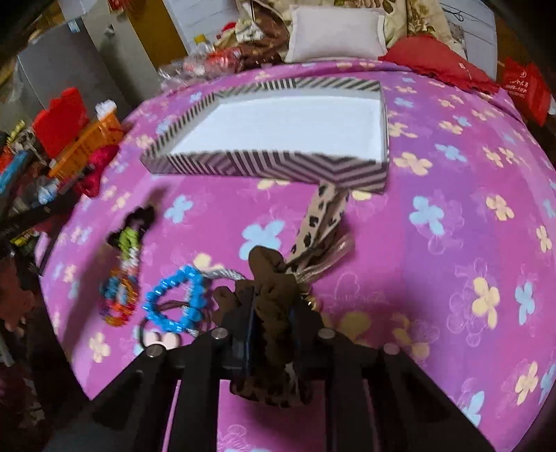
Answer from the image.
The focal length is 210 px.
1. Estimate the depth separation of the striped box at (271, 163) relative to the leopard-print bow at (313, 229). Tell me briefly.
The striped box at (271, 163) is 5.8 centimetres farther back.
2. How far off is the spot at pixel (272, 142) from whoever took this picture? Tell me briefly.
Estimated at 24.6 centimetres.
3. Quick one: depth of the spot at pixel (222, 183)? Tell me briefly.
Around 22.8 centimetres.
